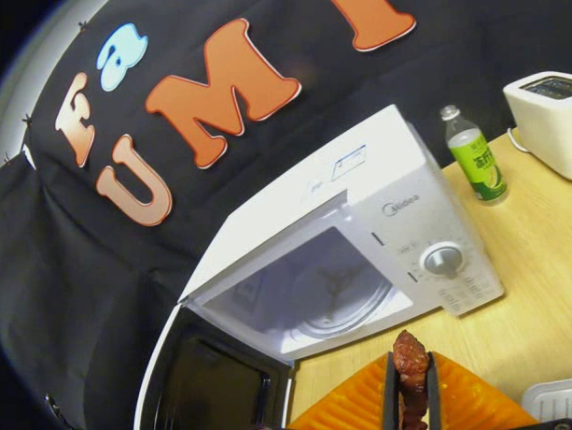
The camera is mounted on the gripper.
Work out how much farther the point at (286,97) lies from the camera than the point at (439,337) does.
Roughly 0.321m.
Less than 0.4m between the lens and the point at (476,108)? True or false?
false
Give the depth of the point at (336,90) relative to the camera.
Depth: 0.606m.
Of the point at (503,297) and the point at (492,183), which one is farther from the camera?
the point at (492,183)
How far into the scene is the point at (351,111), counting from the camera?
The camera is 0.626m from the point at (351,111).
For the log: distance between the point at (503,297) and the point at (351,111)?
Somewhere around 0.533m.
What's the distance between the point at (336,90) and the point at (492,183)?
They're about 0.406m apart.
